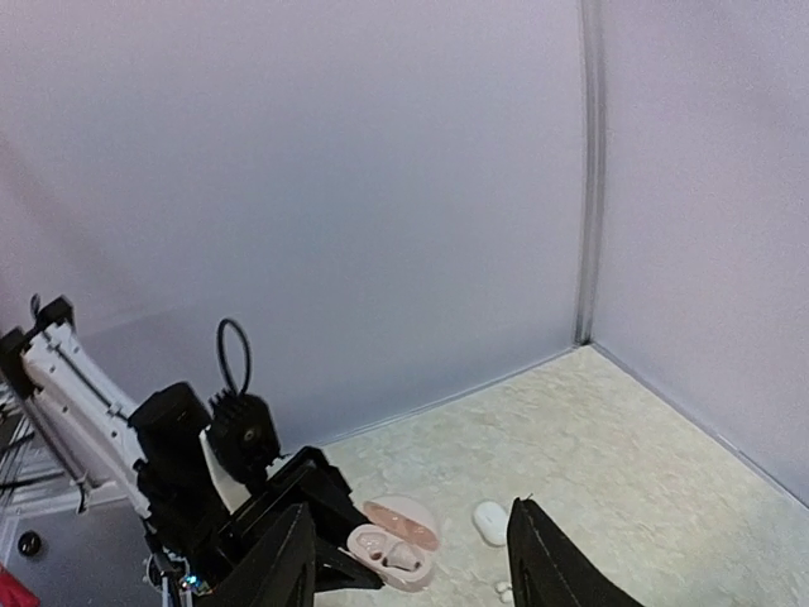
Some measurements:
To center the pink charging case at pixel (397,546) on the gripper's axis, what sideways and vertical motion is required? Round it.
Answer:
Left: 1 centimeter, down: 10 centimeters.
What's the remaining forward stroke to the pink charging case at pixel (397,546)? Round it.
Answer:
6 centimeters.
